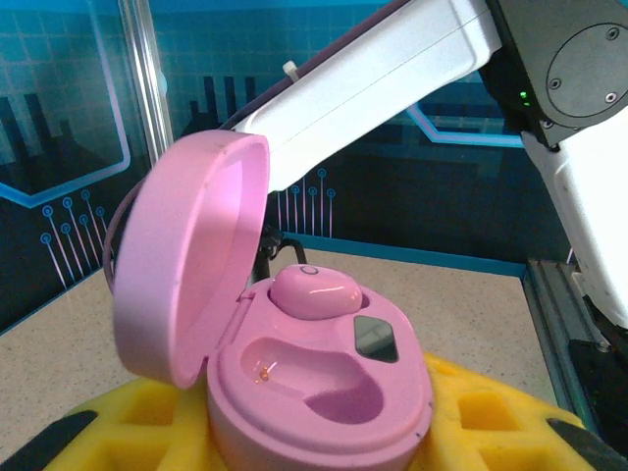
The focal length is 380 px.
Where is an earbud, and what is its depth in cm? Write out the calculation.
Position in the image: (310, 293)
Endpoints: (271, 286), (361, 301)
Size in pixels = sqrt((361 - 271)^2 + (301 - 286)^2) = 91 px
Physical size ≈ 2.0 cm
Distance from the camera = focal length * physical size / size in pixels = 380 * 2.0 / 91 = 8.4 cm
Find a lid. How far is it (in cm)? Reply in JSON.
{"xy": [167, 233], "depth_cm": 4.5}
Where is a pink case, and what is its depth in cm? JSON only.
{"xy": [326, 407], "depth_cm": 6.3}
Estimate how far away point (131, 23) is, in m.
0.678
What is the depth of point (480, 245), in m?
0.688
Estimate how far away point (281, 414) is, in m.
0.054
